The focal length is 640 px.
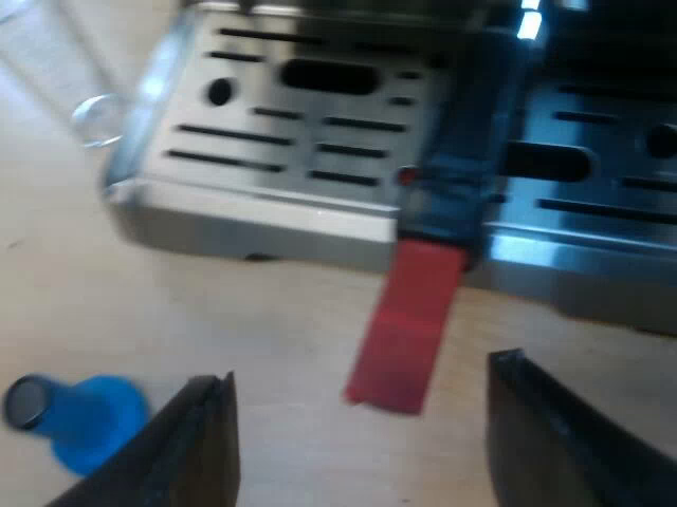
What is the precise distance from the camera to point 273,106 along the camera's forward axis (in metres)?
0.34

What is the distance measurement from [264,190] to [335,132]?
47 mm

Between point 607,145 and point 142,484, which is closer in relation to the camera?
point 142,484

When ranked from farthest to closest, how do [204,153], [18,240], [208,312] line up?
[18,240] > [208,312] > [204,153]

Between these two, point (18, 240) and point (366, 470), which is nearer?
point (366, 470)

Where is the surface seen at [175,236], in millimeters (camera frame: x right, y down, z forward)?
(-93, -16, 349)

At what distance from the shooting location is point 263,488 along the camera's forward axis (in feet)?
1.05

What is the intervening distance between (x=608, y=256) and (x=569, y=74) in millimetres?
97

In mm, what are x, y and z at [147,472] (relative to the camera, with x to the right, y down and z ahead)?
(-25, 26, 83)

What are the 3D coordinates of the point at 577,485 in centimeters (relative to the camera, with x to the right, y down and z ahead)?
(2.9, 2.8, 8.2)

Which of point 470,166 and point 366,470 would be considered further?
point 366,470

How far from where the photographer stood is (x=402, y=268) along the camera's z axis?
18.2cm

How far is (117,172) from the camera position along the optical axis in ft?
1.11

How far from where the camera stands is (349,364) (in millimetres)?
336

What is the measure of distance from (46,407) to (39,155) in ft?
0.68

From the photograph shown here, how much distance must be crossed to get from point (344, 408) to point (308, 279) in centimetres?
7.5

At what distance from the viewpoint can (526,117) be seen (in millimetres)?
312

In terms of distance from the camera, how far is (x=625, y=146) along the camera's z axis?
297 millimetres

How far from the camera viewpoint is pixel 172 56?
0.36 meters

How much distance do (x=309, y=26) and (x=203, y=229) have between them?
0.13m

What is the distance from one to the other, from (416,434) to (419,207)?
168 mm

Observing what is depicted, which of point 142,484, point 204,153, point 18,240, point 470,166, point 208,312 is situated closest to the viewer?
point 142,484

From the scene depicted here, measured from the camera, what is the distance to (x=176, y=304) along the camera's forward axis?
1.200 feet
